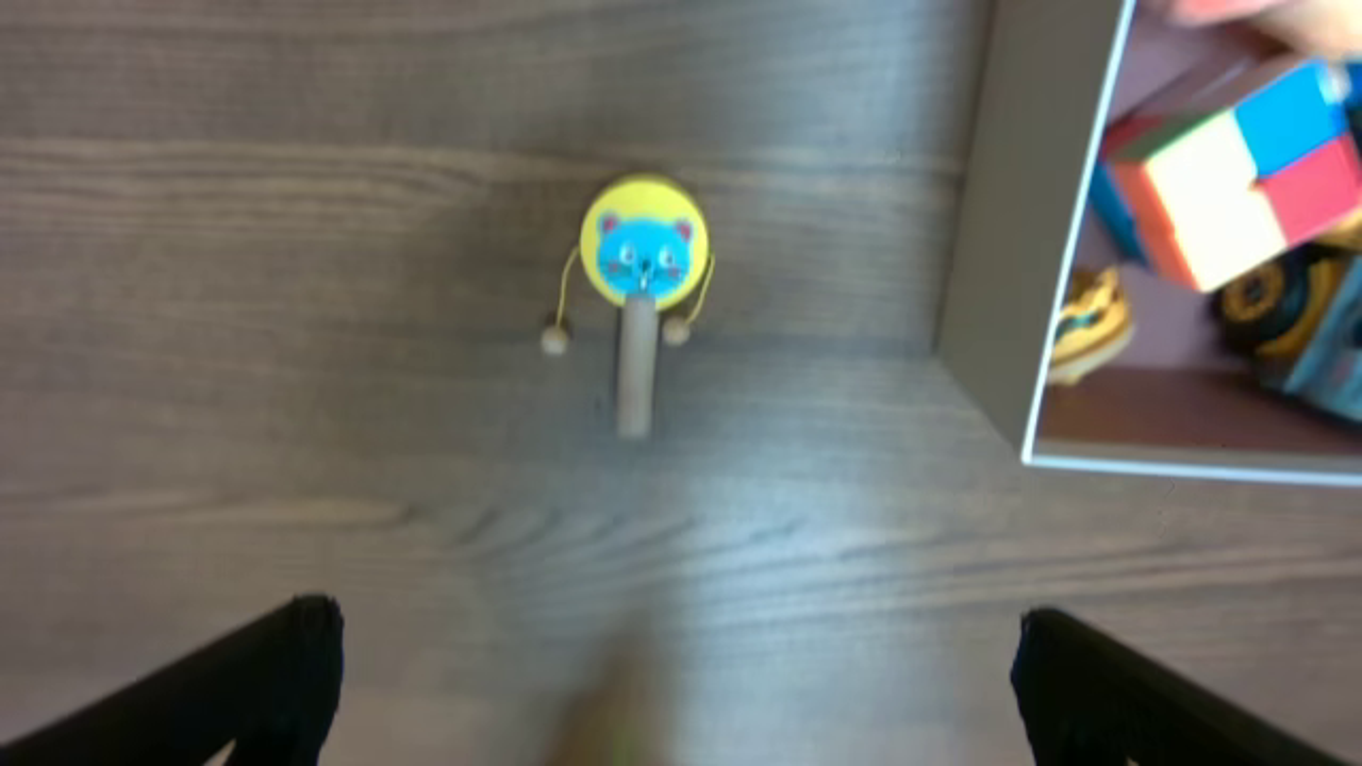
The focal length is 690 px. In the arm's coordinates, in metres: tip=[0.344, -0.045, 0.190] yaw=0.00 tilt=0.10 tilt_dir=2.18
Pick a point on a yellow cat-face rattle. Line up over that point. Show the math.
Yellow cat-face rattle: pixel (641, 252)
Spot straight below the gripper: (708, 289)
Error right in the image ≈ -0.026 m
Error up in the image ≈ 0.016 m
Image right, in the arm's axes = (cos(yaw), sin(yaw)) = (cos(0.00), sin(0.00)) = (1.000, 0.000)
Image up, in the arm's axes = (-sin(yaw), cos(yaw)) = (0.000, 1.000)
Move = error right × image right + error up × image up = -0.026 × (1.000, 0.000) + 0.016 × (0.000, 1.000) = (-0.026, 0.016) m
New position = tip + move = (0.344, -0.045) + (-0.026, 0.016) = (0.318, -0.029) m
Distance to move = √((-0.026)² + 0.016²) = 0.031 m
Lined up before moving (within 0.02 m)? 0.031 ≥ 0.02, so no
